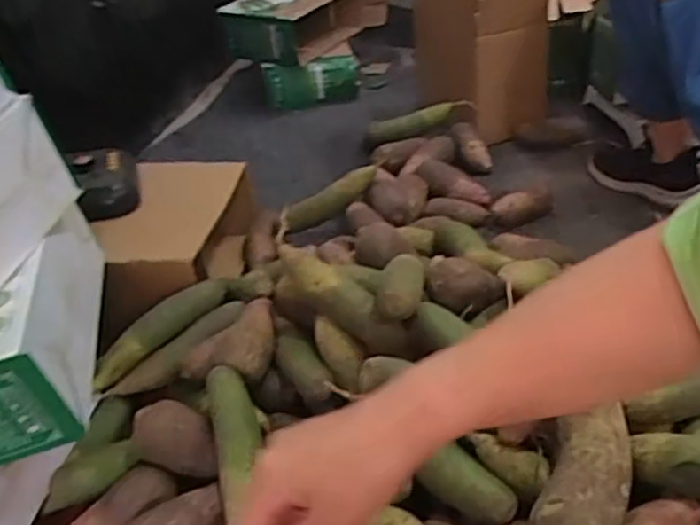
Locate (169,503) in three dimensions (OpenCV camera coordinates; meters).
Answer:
(-0.208, 0.277, 0.758)

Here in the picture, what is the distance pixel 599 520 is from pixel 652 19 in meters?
0.87

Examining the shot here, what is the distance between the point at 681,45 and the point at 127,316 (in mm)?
965

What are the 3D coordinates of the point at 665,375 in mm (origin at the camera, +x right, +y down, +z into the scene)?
(162, 58, 338)

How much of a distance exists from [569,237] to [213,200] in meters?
0.73

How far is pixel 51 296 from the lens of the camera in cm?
74.4

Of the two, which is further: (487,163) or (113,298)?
(487,163)

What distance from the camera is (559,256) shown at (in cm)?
110.5

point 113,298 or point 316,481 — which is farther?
point 113,298

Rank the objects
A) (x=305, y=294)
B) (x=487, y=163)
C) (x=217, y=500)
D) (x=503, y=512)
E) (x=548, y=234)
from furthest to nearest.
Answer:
1. (x=487, y=163)
2. (x=548, y=234)
3. (x=305, y=294)
4. (x=217, y=500)
5. (x=503, y=512)

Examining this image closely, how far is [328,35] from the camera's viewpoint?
1.96 m

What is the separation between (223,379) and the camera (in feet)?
2.70

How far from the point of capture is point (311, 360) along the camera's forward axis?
0.86 metres

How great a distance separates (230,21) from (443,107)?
2.297 feet

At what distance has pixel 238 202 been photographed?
4.255 feet

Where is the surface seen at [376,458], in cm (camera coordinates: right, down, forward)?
(1.4, 10.2, 34.2)

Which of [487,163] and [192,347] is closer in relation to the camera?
[192,347]

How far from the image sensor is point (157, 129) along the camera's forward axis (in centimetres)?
175.9

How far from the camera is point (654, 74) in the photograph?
128.1 cm

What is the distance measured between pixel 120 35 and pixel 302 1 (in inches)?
24.59

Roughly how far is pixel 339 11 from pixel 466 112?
55.3 centimetres

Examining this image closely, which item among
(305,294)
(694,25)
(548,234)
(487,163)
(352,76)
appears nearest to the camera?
(305,294)

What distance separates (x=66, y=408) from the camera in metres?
0.69
